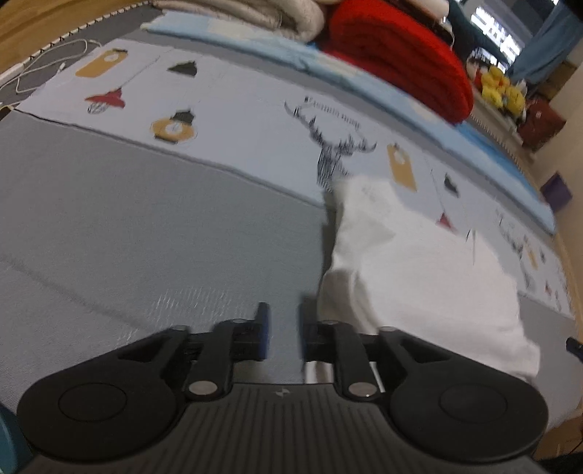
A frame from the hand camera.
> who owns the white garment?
Can't tell who owns it from a photo.
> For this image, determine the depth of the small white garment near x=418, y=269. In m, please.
0.353 m or so.
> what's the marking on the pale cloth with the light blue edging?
It has printed motifs scattered over it, including yellowish and reddish shapes with dark details.
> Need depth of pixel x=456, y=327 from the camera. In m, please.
It's roughly 0.325 m from the lens.
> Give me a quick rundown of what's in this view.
A white garment lies crumpled on a dark grey fabric surface, with the black gripper jaws in the foreground. Behind it is a white printed cloth with a light blue border, and a rounded red fabric item sits beyond that.
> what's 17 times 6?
102
